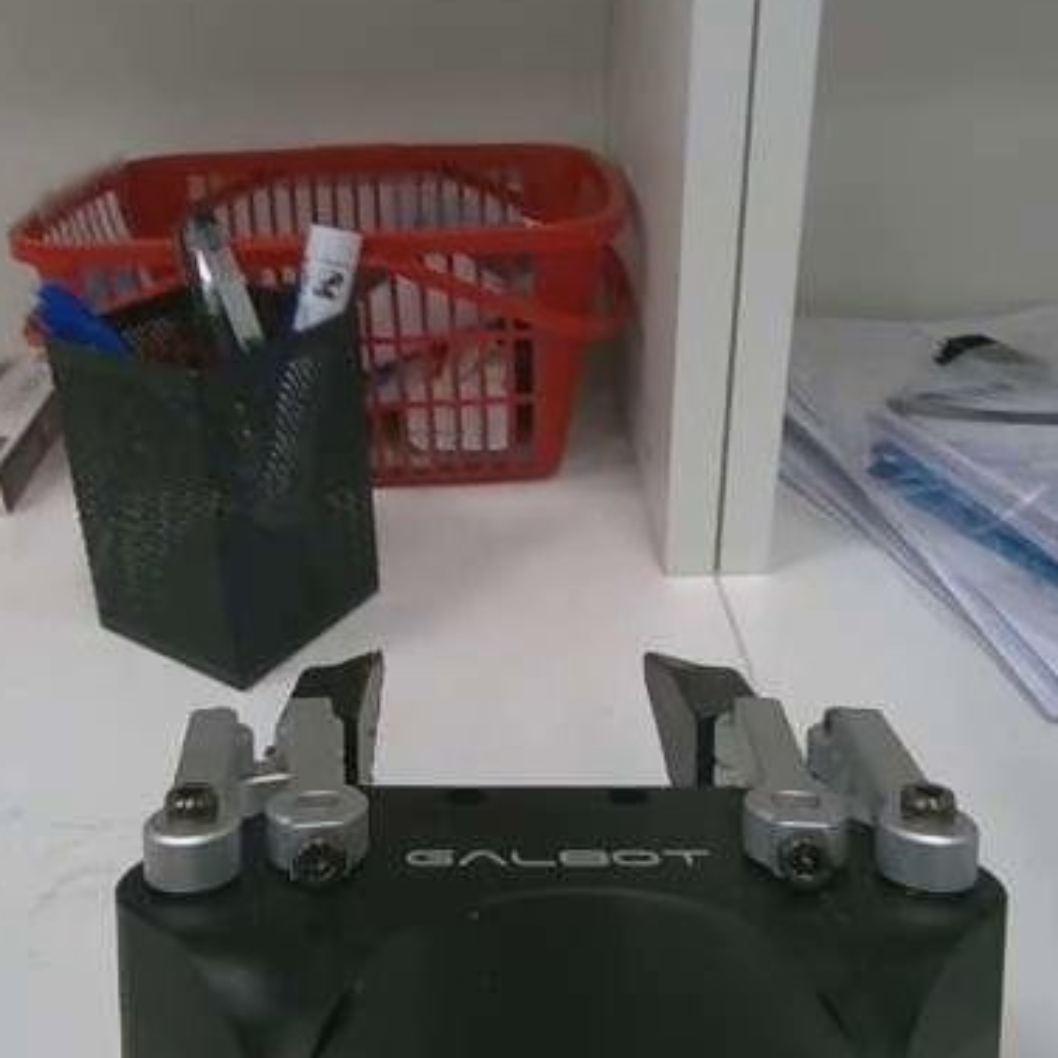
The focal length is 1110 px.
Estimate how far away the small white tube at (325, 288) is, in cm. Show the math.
True size ≈ 3.0 cm
Edge pixels: (320, 323), (335, 228)
Size in the image = √((335 - 320)² + (323 - 228)²) = 96 px
Depth = focal length · true size / size in the image = 1110 · 3.0 / 96 = 34.7 cm
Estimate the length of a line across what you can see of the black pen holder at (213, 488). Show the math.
True size ≈ 9.6 cm
Edge pixels: (79, 514), (366, 460)
Size in the image = √((366 - 79)² + (514 - 460)²) = 292 px
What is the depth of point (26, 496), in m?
0.48
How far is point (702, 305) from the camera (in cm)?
36.0
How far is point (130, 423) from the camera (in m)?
0.33
